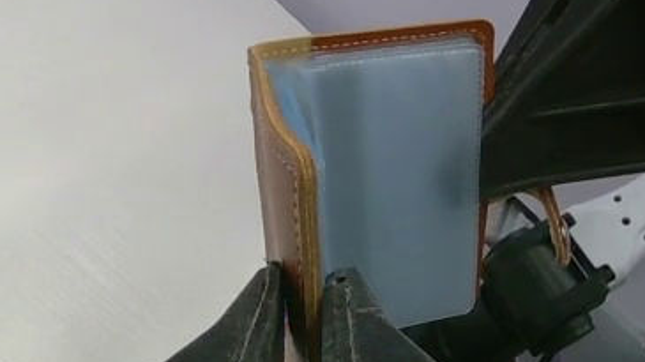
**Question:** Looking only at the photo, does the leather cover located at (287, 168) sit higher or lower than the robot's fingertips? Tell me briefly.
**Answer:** The leather cover located at (287, 168) is higher in the photo.

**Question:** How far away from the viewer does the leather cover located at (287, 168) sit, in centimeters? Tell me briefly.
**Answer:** Roughly 13.1 cm.

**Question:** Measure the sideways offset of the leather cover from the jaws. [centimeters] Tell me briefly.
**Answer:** Something like 0.4 cm left.

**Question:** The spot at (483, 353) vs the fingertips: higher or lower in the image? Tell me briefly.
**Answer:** The spot at (483, 353) is lower in the image.

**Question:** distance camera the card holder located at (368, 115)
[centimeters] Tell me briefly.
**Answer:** Looks like 19.8 cm.

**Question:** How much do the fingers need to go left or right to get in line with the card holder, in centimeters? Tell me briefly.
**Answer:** Best guess: 1.3 cm right.

